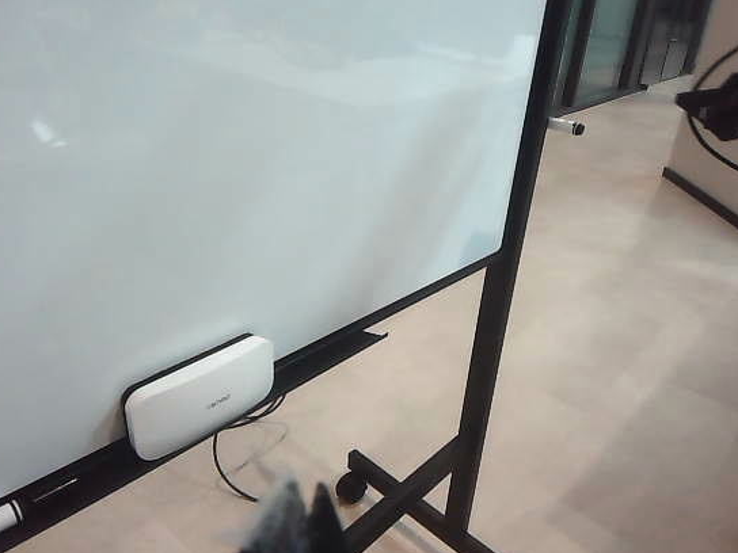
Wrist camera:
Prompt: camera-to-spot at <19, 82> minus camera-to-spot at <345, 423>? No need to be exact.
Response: approximately -4ft

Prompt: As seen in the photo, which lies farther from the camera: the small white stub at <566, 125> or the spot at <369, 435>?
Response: the spot at <369, 435>

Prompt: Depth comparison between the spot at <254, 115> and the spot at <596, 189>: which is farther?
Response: the spot at <596, 189>

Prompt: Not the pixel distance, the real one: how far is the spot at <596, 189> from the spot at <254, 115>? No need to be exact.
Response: approximately 10ft

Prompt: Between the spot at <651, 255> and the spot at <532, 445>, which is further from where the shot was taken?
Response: the spot at <651, 255>

